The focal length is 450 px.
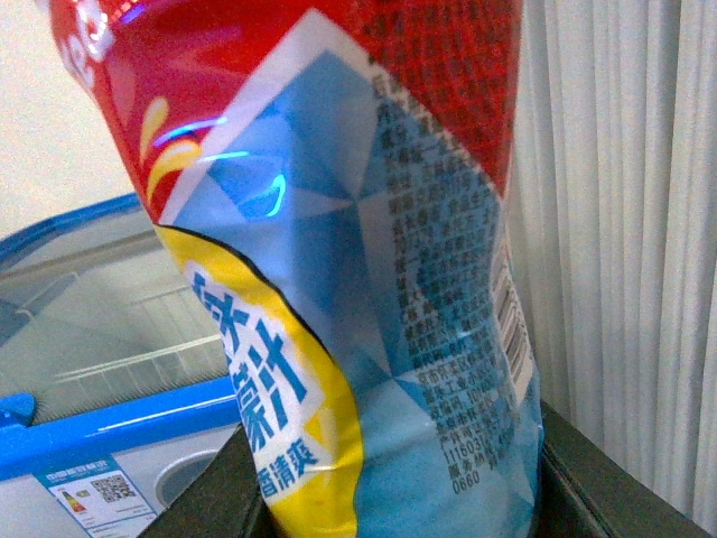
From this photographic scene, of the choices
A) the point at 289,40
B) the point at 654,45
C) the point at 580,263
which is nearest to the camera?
the point at 289,40

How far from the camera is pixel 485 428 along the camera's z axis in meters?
0.06

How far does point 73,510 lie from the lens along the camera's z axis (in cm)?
36.0

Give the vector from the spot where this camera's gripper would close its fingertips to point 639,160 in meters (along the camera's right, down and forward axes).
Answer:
(0.265, -0.133, 0.330)

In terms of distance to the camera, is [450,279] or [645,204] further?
[645,204]

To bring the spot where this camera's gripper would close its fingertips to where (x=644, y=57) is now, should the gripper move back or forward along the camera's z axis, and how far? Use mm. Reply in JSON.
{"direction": "forward", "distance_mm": 284}

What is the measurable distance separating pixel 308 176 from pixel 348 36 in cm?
1.7

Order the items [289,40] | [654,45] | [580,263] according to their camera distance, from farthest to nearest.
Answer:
[580,263] → [654,45] → [289,40]

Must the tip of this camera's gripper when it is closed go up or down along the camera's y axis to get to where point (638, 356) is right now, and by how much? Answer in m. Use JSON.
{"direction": "down", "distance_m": 0.077}

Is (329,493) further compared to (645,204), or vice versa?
(645,204)

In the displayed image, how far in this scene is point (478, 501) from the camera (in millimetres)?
63

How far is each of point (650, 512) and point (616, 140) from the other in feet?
1.58

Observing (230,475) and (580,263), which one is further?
(580,263)

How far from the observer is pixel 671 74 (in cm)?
36.5

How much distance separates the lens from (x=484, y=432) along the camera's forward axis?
2.51 inches

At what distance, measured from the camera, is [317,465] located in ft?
0.20

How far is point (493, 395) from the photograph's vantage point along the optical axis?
66mm

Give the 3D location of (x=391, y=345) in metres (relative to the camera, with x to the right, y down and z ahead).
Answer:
(0.004, 0.010, 0.062)

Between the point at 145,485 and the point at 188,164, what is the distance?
37.5cm

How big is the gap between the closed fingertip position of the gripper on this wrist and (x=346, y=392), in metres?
0.04

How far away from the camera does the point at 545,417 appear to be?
7.7cm

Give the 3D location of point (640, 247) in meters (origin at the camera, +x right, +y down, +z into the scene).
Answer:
(0.297, -0.029, 0.467)

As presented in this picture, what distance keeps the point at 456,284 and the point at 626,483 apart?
0.04 m

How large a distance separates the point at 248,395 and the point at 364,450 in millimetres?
19

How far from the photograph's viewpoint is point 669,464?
54.4 centimetres

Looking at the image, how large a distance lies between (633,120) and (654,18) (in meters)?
0.09

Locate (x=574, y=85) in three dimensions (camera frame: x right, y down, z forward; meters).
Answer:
(0.235, -0.207, 0.484)
